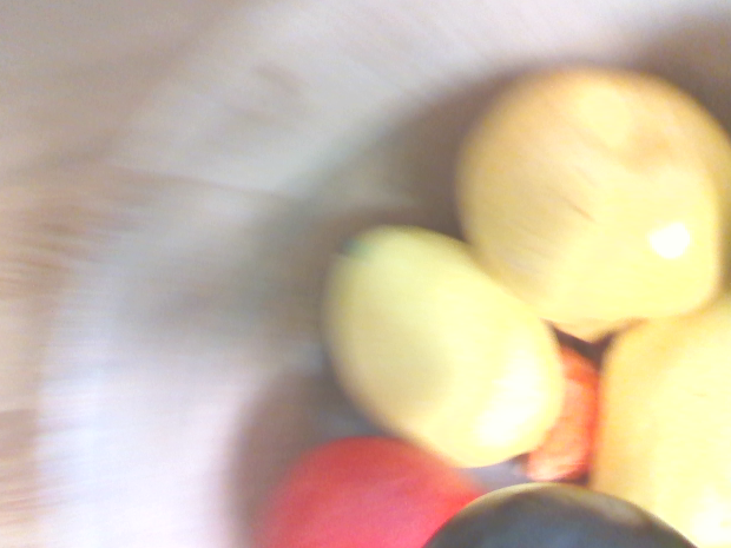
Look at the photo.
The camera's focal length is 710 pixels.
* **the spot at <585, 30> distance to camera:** 22cm
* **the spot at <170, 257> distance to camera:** 24cm
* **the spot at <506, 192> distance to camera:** 22cm
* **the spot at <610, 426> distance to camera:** 25cm
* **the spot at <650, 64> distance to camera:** 23cm
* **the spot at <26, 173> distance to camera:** 34cm
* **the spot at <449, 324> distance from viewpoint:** 23cm
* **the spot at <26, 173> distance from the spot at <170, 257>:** 14cm
